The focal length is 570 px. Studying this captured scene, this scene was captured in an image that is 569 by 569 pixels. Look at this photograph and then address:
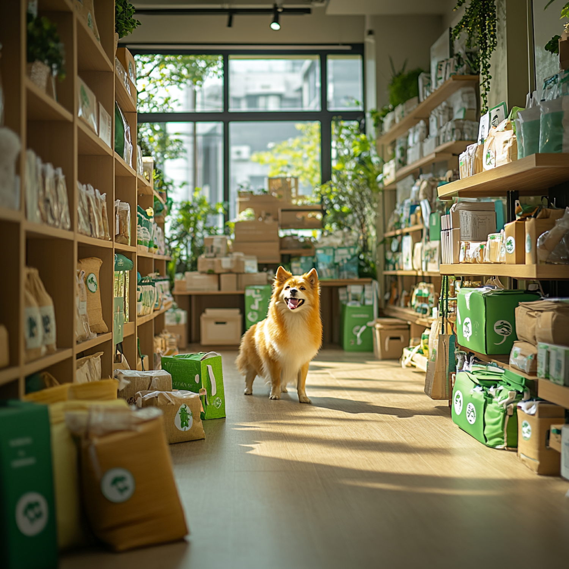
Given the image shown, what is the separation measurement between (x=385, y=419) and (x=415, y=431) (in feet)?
1.00

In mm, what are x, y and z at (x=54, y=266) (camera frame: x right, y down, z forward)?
(-940, -75, 2352)

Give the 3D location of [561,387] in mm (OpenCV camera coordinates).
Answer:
(1148, 427, 2385)

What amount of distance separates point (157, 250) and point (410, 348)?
265cm

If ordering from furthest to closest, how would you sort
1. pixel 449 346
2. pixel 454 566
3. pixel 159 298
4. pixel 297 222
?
pixel 297 222, pixel 159 298, pixel 449 346, pixel 454 566

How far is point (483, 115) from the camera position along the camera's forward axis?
350 centimetres

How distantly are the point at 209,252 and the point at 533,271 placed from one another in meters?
5.07

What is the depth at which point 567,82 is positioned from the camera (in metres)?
2.75

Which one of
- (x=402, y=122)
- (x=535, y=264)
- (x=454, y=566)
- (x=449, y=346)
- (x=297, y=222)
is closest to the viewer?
(x=454, y=566)

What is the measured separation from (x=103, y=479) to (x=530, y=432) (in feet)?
6.19

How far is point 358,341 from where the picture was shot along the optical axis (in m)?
6.75

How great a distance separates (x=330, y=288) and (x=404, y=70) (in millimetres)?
2892

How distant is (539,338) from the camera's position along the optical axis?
102 inches

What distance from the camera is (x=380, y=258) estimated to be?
7.45 m

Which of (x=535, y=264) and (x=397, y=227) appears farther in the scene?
(x=397, y=227)

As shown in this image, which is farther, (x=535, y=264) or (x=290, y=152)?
(x=290, y=152)

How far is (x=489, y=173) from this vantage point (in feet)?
9.98

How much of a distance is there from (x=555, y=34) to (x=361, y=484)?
124 inches

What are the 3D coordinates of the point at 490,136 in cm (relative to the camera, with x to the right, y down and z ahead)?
(114, -82, 318)

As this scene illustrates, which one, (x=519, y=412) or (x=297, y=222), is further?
(x=297, y=222)

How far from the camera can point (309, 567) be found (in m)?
1.71

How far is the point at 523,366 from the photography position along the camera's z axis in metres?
2.70

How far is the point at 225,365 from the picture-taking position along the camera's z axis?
574 cm
